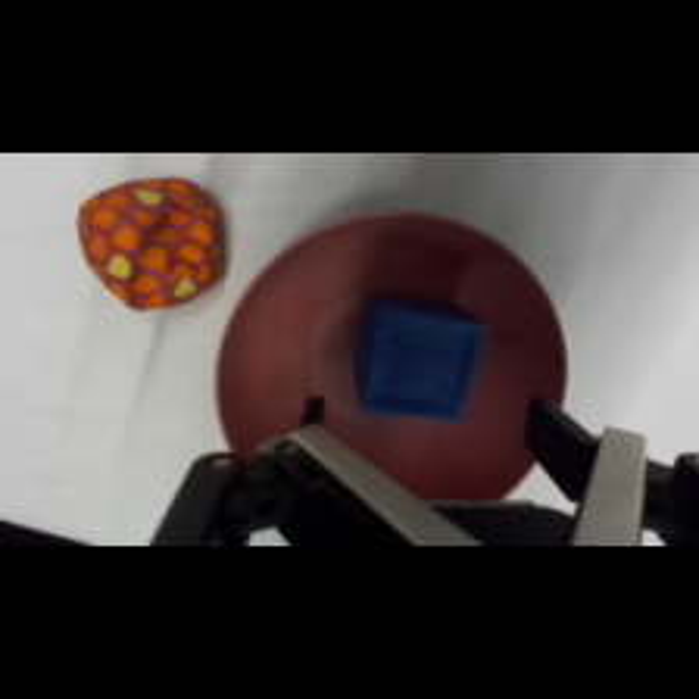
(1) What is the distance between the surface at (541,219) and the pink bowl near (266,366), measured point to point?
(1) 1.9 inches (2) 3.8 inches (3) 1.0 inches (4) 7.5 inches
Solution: 4
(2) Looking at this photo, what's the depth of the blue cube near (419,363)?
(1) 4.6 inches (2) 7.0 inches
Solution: 2
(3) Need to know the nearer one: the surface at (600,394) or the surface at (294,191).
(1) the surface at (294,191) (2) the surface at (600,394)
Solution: 1
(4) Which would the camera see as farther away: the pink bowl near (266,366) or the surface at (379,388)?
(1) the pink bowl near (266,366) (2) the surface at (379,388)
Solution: 1
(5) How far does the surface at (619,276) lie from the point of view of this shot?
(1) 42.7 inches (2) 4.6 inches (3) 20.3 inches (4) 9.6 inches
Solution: 4
